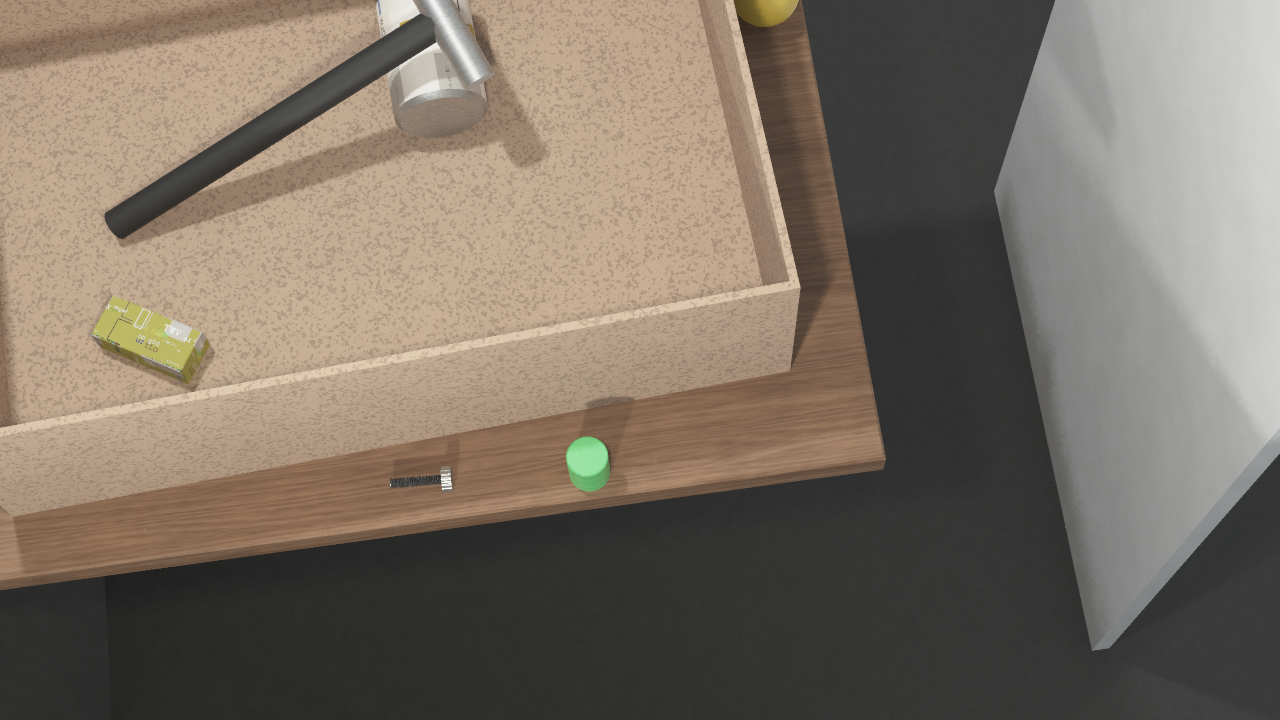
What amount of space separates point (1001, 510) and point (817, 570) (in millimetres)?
227

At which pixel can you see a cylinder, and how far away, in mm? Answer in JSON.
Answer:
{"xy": [588, 463], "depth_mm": 1533}

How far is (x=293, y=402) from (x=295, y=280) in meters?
0.196

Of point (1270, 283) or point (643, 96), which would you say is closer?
point (1270, 283)

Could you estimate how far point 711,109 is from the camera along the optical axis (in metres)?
1.672

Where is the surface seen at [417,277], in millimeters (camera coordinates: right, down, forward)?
(-174, -65, 1628)

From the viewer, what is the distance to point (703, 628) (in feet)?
7.807

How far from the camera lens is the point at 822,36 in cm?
263.8

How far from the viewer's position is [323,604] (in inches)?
94.51

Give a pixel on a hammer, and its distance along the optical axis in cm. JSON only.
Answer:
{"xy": [309, 105], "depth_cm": 158.4}

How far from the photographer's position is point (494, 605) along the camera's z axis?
2.395 metres

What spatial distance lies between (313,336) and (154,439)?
0.181m

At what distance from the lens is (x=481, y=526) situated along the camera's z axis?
242.8 centimetres

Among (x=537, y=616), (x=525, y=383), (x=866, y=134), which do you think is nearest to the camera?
(x=525, y=383)

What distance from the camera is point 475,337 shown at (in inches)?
63.38

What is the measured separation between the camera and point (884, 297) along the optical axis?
2.514 meters

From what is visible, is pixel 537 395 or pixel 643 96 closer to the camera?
pixel 537 395

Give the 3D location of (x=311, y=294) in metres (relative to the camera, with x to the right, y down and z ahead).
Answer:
(-0.257, -0.051, 1.626)

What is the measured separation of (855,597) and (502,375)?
99.9 cm
